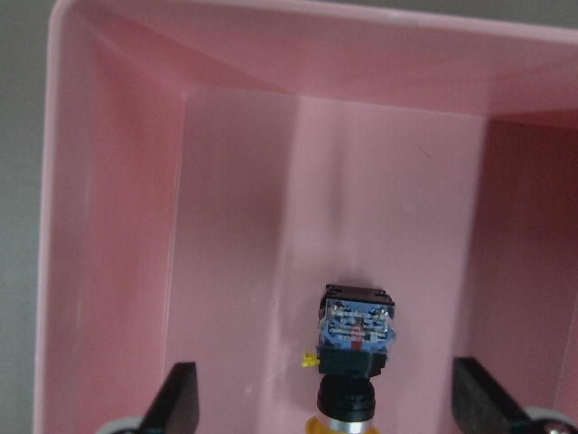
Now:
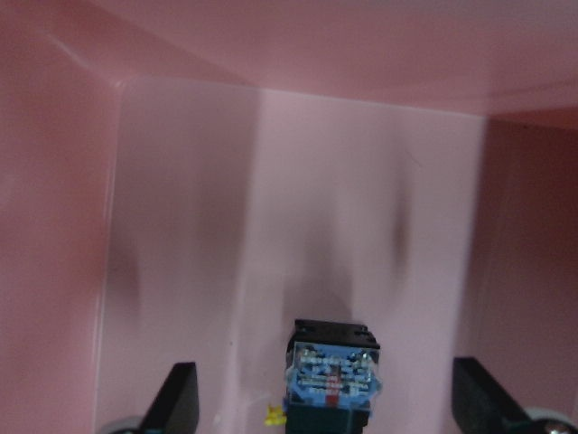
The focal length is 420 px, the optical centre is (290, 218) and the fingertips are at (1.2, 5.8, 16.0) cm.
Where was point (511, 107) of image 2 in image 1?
[508, 109]
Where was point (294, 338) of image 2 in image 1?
[326, 297]
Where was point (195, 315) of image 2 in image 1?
[244, 280]
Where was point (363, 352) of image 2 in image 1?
[381, 308]
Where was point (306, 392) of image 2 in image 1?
[336, 339]
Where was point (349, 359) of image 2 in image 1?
[370, 313]
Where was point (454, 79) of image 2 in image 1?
[457, 88]
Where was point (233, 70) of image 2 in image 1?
[276, 83]
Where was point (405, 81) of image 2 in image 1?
[417, 90]
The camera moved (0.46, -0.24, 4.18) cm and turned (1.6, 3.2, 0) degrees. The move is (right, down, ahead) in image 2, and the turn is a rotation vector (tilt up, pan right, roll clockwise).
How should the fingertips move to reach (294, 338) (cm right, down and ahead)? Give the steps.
In image 1: (326, 297)
Lens distortion: small
Corrected for the turn = (326, 297) rotated by (-1.6, -3.2, 0) degrees = (303, 309)
Shift in y = 309 - 338 = -29 px
Pixels from centre = 309 - 218 = 91 px
Depth = (focal length · move down - pixels from centre · move ahead) / shift = (420 · (-0.24) - 91 · 4.18) / (-29) = (-100.8 - 380.38) / (-29) = -481.18 / (-29) = 16.6 cm
Right of the camera = (x - centre x) · depth / focal length = (294 - 290) · 16.6 / 420 = 0.2 cm
Down from the camera = (y - centre y) · depth / focal length = (338 - 218) · 16.6 / 420 = 4.7 cm
Offset = (right, down, depth) - fingertips = (0.2, 4.7, 16.6) - (1.2, 5.8, 16.0) = (-1.0, -1.1, 0.6) cm
Between the fingers? maybe
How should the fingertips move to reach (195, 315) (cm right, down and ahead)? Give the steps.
In image 1: (244, 280)
Lens distortion: small
Corrected for the turn = (244, 280) rotated by (-1.6, -3.2, 0) degrees = (220, 293)
Shift in x = 220 - 195 = 25 px
Pixels from centre = 220 - 290 = -70 px
Depth = (focal length · move right - pixels from centre · move ahead) / shift = (420 · 0.46 - (-70) · 4.18) / 25 = (193.2 - (-292.6)) / 25 = 485.8 / 25 = 19.4 cm
Right of the camera = (x - centre x) · depth / focal length = (195 - 290) · 19.4 / 420 = -4.4 cm
Down from the camera = (y - centre y) · depth / focal length = (315 - 218) · 19.4 / 420 = 4.5 cm
Offset = (right, down, depth) - fingertips = (-4.4, 4.5, 19.4) - (1.2, 5.8, 16.0) = (-5.6, -1.3, 3.4) cm
Between the fingers? no
